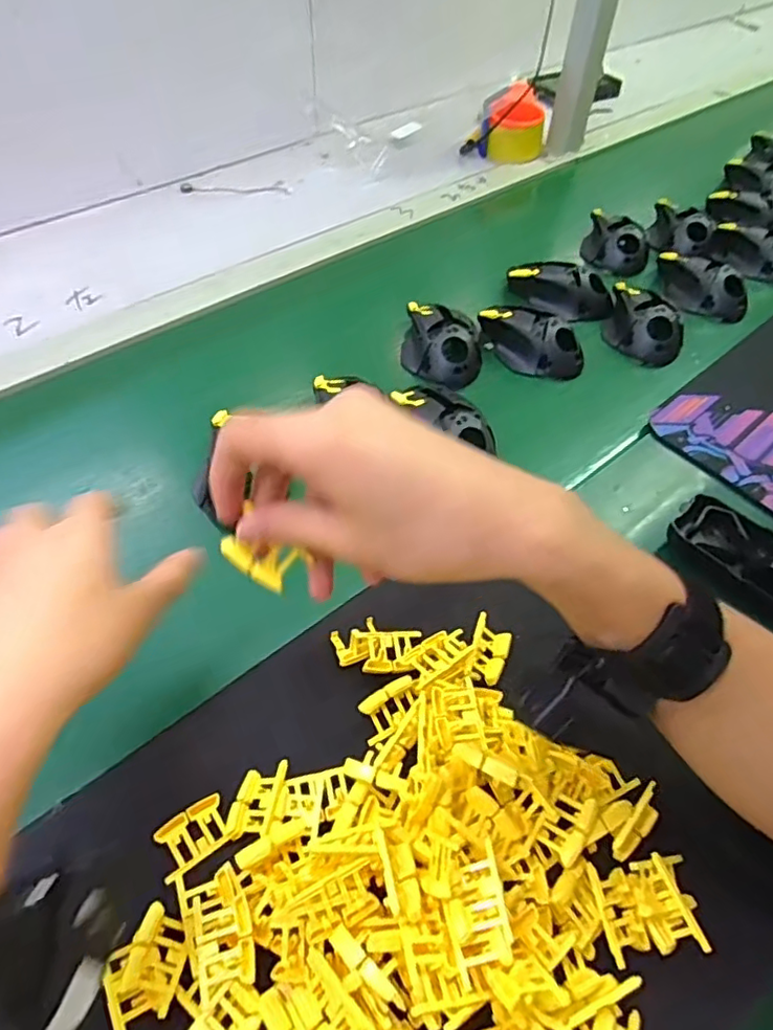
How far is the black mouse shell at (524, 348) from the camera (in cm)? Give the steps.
Opposite edges: (482, 334), (582, 349)
Physical size ≈ 9.8 cm
Size in the image = √((582 − 482)² + (349 − 334)²) = 101 px
Focal length ≈ 620 px
Depth = focal length × physical size / size in the image = 620 × 9.8 / 101 = 60.2 cm
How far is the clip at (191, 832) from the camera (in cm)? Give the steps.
Opposite edges: (153, 841), (220, 798)
Physical size ≈ 4.2 cm
Size in the image = √((220 − 153)² + (841 − 798)²) = 80 px
Depth = focal length × physical size / size in the image = 620 × 4.2 / 80 = 32.5 cm
